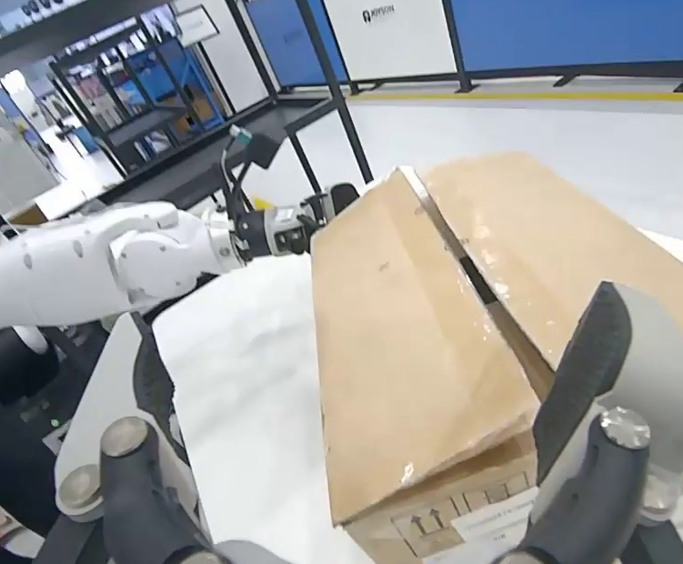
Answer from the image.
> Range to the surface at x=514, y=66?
263.1 cm
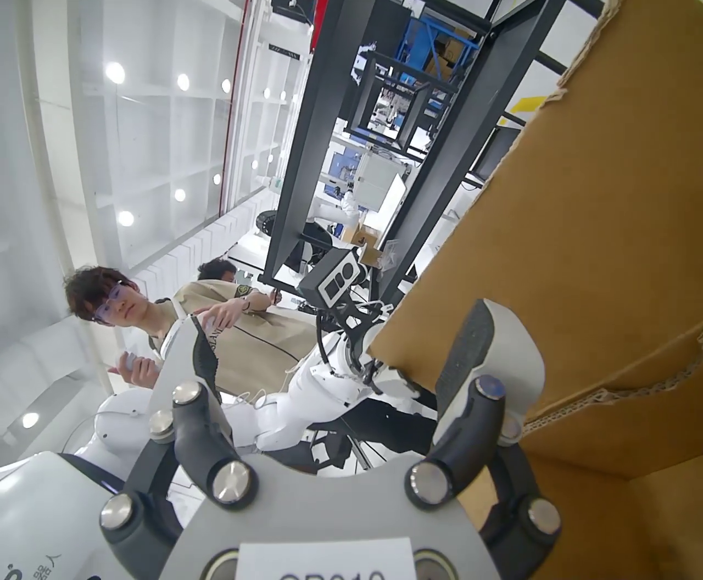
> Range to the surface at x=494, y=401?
6.9 cm
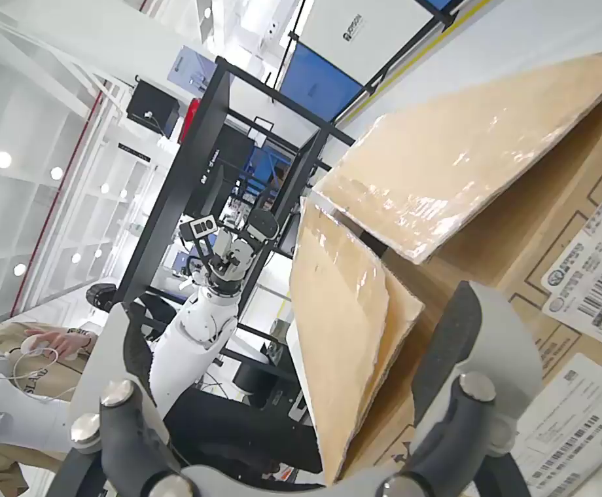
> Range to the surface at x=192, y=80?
361.1 cm
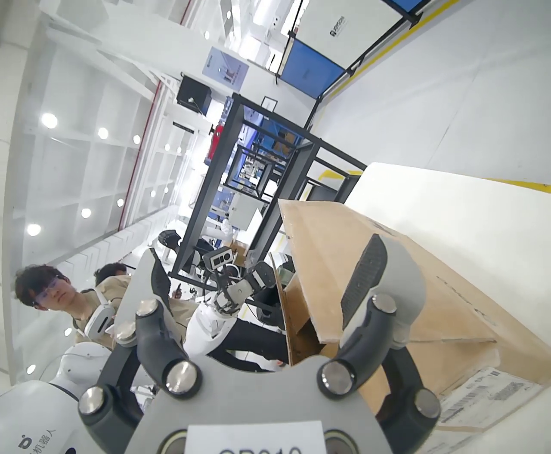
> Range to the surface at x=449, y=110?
114.7 cm
